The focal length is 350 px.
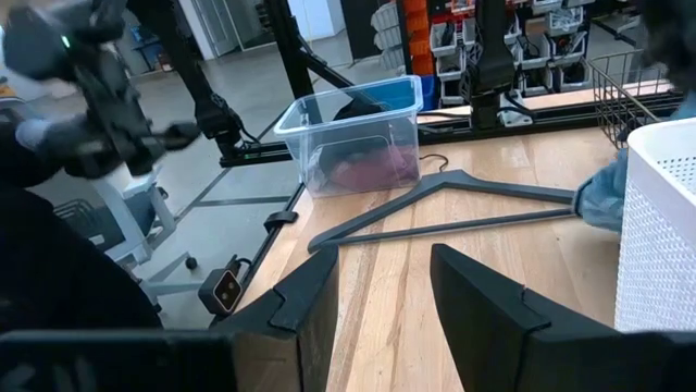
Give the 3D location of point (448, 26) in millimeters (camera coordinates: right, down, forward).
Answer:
(766, -1308, 2664)

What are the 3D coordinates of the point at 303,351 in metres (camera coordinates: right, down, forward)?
(-0.008, 0.027, 0.062)

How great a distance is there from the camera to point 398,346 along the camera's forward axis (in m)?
0.381

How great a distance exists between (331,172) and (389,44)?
299.2 cm

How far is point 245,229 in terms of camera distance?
2.552m

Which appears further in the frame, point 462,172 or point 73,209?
point 73,209

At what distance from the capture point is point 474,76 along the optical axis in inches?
25.32

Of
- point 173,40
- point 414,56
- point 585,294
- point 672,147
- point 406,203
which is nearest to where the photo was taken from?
point 672,147

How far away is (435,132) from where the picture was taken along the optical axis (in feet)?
2.509

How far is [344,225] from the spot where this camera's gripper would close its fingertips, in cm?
47.2

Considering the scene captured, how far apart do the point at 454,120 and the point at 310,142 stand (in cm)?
36.7

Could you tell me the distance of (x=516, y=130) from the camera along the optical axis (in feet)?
2.329

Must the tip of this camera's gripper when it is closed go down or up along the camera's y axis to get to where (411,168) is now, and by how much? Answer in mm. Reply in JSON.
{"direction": "up", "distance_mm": 71}

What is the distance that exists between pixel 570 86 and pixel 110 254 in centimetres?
282.6

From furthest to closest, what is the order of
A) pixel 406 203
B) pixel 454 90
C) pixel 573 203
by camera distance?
pixel 454 90 → pixel 406 203 → pixel 573 203

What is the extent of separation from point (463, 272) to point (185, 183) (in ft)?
12.724

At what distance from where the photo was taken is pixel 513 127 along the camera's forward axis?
2.323 ft

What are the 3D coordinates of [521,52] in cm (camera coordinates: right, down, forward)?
(119.8, -100.2, 240.4)

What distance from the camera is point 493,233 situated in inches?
19.44

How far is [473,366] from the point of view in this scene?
0.076m

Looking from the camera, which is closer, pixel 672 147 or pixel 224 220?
pixel 672 147

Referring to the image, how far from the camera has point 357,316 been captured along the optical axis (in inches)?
16.91

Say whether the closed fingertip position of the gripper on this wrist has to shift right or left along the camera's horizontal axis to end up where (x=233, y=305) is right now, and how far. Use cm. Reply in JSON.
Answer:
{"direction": "left", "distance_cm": 17.2}

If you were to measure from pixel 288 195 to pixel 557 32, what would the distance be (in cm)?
218.6

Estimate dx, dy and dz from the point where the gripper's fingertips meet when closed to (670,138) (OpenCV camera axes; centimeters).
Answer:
(19.9, -5.7, 11.6)

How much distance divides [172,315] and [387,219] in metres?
1.823

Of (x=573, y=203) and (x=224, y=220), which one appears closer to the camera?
(x=573, y=203)
